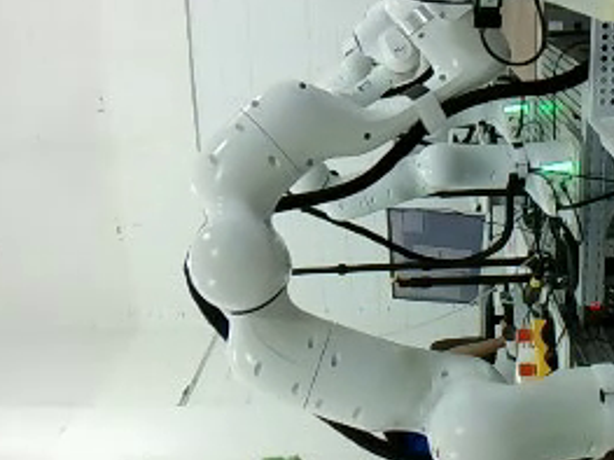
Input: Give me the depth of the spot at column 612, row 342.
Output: 8.1 ft
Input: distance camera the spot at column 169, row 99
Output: 14.4 ft
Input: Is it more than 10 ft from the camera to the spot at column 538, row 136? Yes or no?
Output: no
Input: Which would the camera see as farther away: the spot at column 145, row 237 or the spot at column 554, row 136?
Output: the spot at column 145, row 237
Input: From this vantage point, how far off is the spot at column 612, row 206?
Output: 6.2 ft
